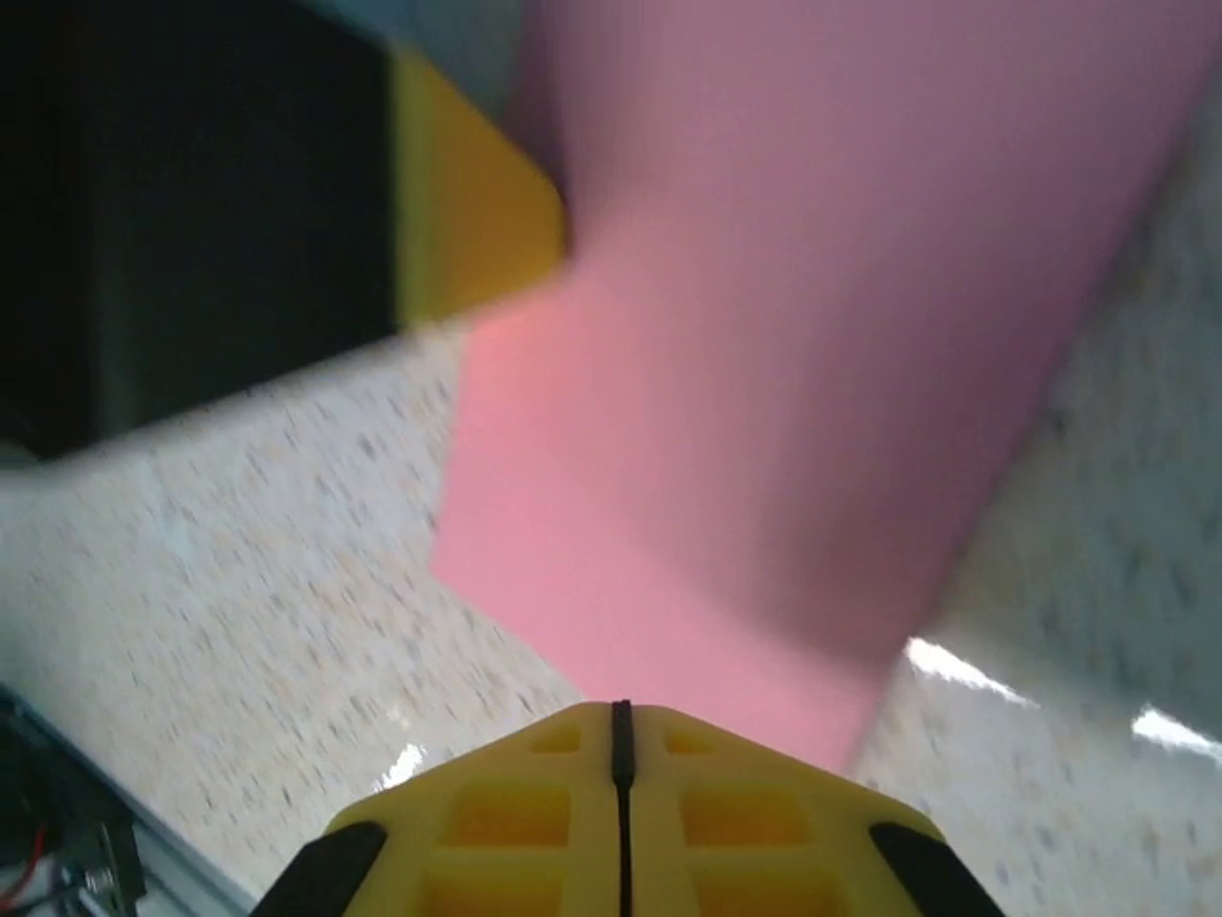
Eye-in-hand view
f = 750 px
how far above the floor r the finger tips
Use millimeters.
37 mm
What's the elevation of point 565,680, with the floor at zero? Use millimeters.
0 mm
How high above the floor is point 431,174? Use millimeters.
35 mm
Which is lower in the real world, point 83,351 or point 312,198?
point 312,198
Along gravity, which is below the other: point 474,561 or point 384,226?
point 474,561
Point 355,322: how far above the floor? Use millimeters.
45 mm
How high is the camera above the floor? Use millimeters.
103 mm
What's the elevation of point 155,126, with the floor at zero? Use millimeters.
60 mm
